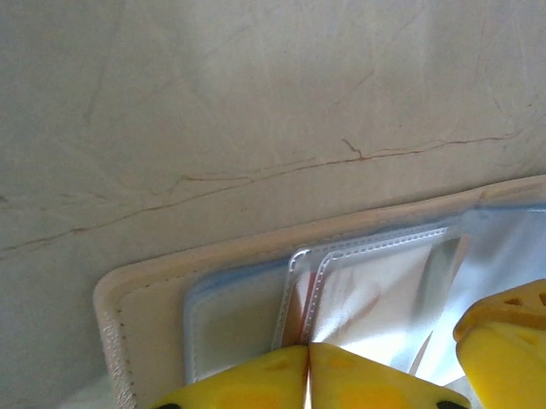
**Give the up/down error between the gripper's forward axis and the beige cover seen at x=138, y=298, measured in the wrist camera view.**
up by 3.1 centimeters

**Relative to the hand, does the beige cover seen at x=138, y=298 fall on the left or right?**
left

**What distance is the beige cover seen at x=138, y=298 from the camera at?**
6.7 centimeters

